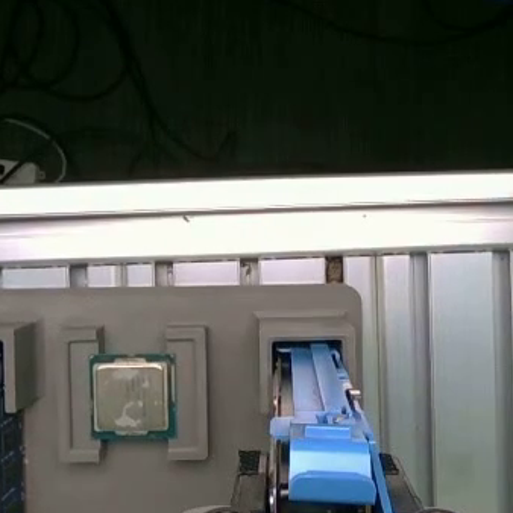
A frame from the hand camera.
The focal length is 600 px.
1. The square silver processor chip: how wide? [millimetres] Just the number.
33
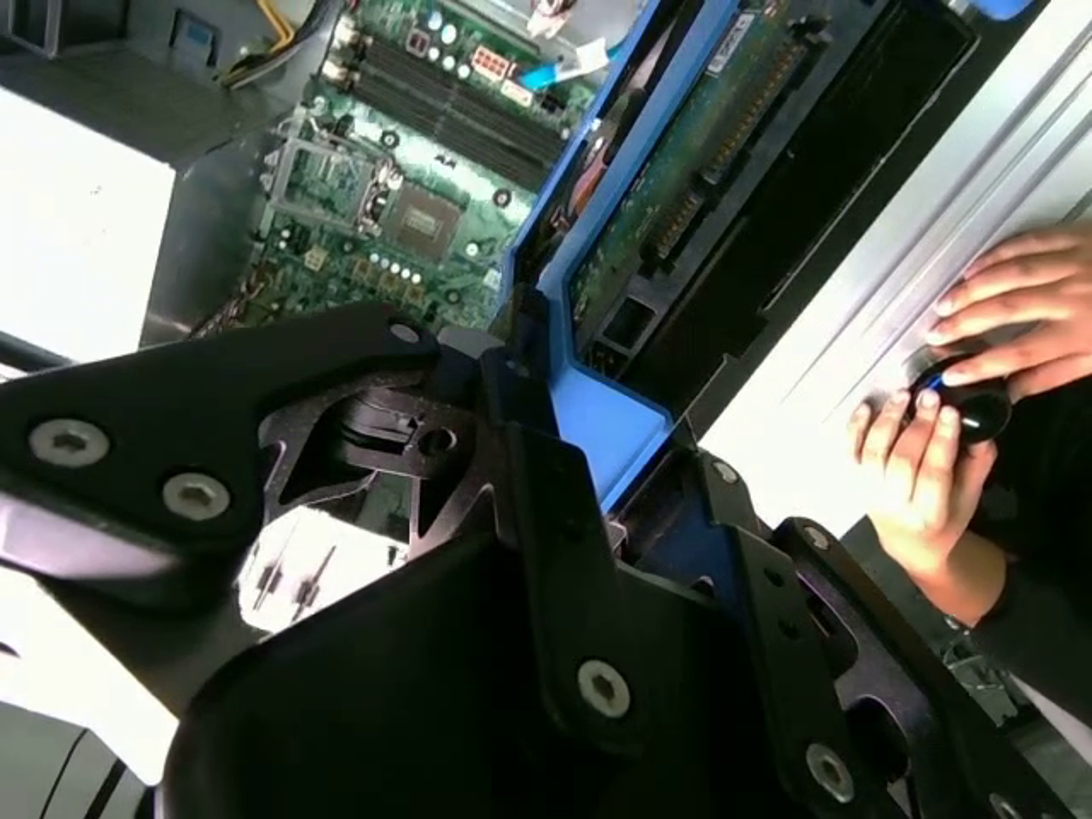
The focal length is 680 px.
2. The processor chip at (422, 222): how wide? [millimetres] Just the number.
41
